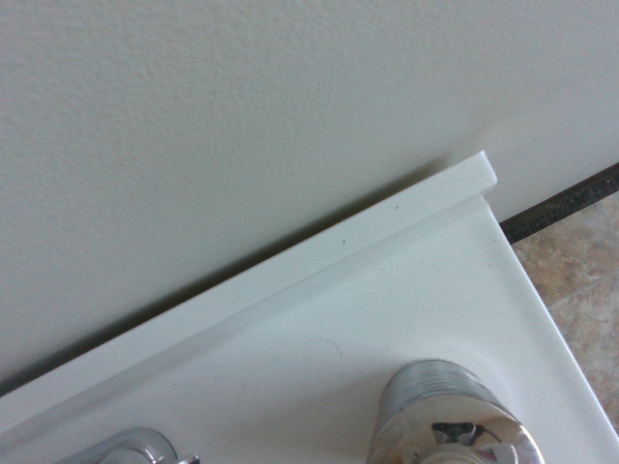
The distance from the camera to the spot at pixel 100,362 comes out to 32.4 cm.
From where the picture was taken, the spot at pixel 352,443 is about 33.9 cm away.
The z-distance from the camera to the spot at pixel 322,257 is 31.3 cm.
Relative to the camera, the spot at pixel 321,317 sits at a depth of 34.8 cm.
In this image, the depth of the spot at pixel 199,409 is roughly 35.0 cm.
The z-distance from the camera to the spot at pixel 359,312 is 34.6 cm.
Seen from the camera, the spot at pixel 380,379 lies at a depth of 34.1 cm.
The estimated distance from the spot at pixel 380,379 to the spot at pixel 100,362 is 15.7 cm.
